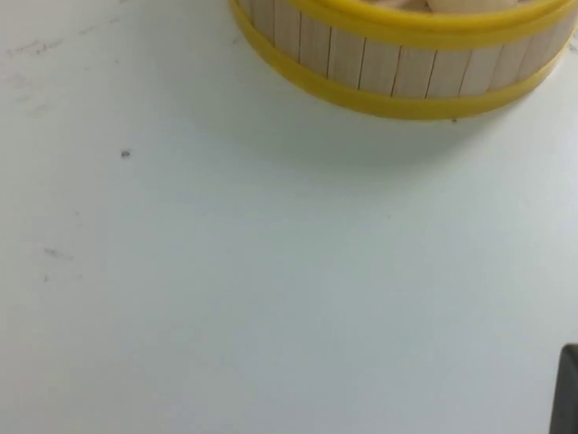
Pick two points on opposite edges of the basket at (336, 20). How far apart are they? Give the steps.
Real span ≈ 19.2 cm
Edge pixels: (238, 23), (576, 23)
Span in pixels = 576 - 238 = 338 px
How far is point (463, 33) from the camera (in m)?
0.350
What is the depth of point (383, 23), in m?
0.347
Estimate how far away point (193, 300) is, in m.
0.322
